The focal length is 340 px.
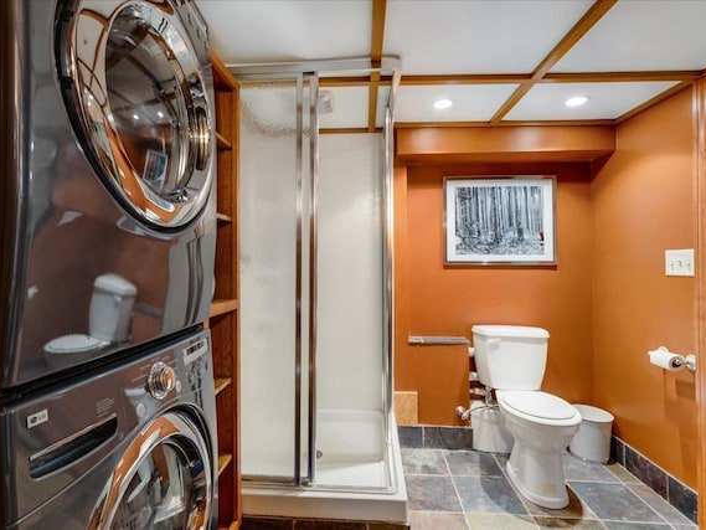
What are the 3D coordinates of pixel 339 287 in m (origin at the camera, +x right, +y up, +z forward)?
(-0.10, -0.16, 2.44)

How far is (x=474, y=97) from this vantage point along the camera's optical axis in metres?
1.93

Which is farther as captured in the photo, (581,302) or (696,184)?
(581,302)

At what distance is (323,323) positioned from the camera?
7.99ft

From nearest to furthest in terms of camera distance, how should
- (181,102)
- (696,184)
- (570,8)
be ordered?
(181,102) < (570,8) < (696,184)

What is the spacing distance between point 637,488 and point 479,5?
2621 millimetres

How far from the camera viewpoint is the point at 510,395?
2132 millimetres

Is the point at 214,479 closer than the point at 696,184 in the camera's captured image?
Yes

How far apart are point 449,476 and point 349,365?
2.97 feet

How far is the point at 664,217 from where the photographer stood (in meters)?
1.91

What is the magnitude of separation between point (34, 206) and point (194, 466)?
0.76 meters

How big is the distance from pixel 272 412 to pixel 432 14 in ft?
5.84

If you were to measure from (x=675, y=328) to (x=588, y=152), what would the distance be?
1.19 meters

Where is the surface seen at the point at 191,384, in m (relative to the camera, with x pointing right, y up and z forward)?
(-0.41, -0.30, 0.87)

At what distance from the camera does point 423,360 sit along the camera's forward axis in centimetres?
246

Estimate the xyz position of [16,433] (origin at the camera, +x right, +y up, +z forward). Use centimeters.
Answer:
(-45, -23, 46)

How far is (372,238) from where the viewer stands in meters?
2.38

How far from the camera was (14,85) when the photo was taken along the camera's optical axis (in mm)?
457

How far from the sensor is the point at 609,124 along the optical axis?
225 centimetres

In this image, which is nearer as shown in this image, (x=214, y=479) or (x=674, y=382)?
(x=214, y=479)

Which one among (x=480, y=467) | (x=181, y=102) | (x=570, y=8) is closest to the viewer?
(x=181, y=102)

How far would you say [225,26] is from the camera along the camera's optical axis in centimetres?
134

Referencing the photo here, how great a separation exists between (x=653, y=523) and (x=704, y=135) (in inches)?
75.9
